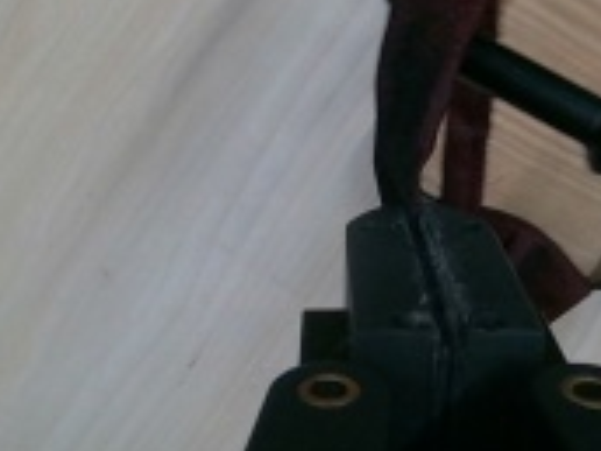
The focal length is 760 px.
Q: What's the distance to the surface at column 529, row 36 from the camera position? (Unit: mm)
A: 289 millimetres.
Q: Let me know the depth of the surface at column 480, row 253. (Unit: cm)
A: 10.4 centimetres.
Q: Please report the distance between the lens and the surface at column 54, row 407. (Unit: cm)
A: 32.0 centimetres.
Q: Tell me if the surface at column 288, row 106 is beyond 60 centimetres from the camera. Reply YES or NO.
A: NO.
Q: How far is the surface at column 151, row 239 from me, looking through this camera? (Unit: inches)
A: 12.5 inches.
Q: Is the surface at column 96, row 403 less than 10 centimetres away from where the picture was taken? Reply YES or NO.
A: NO.
